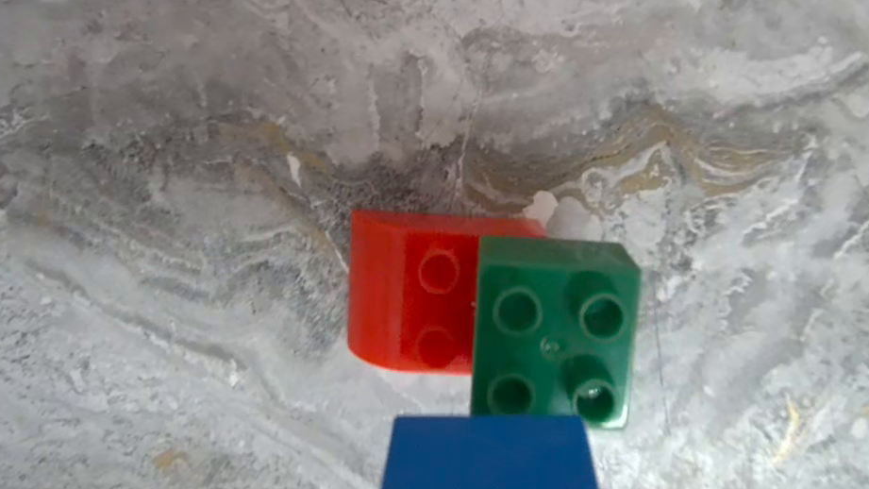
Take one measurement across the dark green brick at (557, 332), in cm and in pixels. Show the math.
Physical span ≈ 3.1 cm
Endpoints: (474, 326), (634, 338)
Span in pixels = sqrt((634 - 474)^2 + (338 - 326)^2) = 160 px
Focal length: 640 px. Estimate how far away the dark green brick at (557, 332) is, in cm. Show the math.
Depth = focal length * physical span / span in pixels = 640 * 3.1 / 160 = 12.4 cm
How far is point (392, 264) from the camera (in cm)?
13.8
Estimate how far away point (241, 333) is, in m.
0.16
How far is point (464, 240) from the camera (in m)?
0.14
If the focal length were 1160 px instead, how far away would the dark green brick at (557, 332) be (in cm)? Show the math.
Depth = focal length * physical span / span in pixels = 1160 * 3.1 / 160 = 22.5 cm
